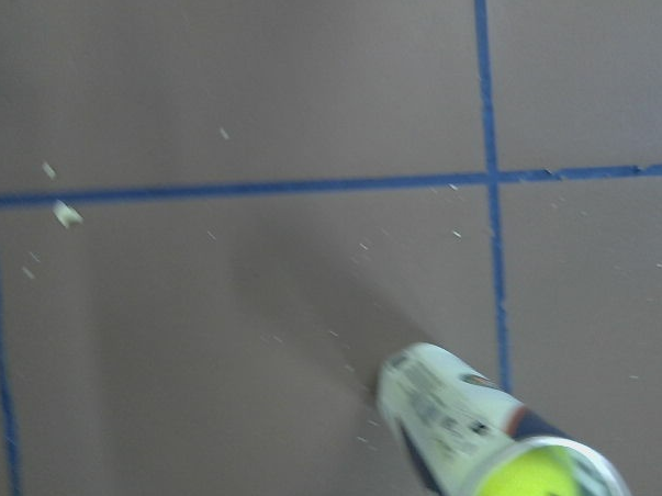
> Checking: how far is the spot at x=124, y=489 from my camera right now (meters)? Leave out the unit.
0.404
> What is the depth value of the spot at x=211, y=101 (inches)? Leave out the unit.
15.8
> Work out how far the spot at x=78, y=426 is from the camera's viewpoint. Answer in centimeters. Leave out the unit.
40.0
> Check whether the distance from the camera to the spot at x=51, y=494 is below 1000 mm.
yep
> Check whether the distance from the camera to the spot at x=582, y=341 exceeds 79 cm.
nope
